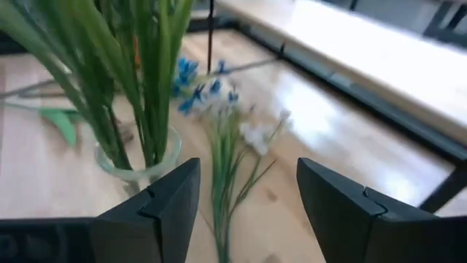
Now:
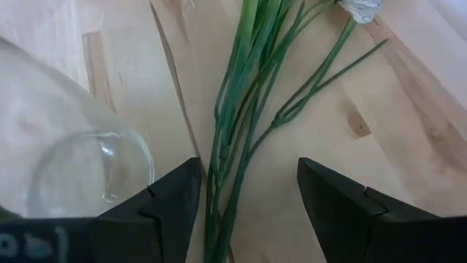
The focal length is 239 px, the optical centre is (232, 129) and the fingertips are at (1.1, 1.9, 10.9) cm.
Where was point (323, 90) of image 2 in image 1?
[255, 185]
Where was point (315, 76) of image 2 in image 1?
[250, 178]
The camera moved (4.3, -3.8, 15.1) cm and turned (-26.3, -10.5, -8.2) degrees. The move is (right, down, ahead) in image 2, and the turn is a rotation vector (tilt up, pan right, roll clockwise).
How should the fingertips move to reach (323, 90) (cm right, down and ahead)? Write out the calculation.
In image 1: (255, 185)
Lens distortion: small, but the shift is too small to rely on once the turn is undone
Depth by eye ~ 13.0 cm
Right of the camera = (x - centre x) * depth / focal length = (323 - 232) * 13.0 / 239 = 4.9 cm
Down from the camera = (y - centre y) * depth / focal length = (90 - 129) * 13.0 / 239 = -2.1 cm
From the fingertips = (right, down, depth) - fingertips = (4.9, -2.1, 13.0) - (1.1, 1.9, 10.9) = (3.8, -4.0, 2.1) cm
Between the fingers? no
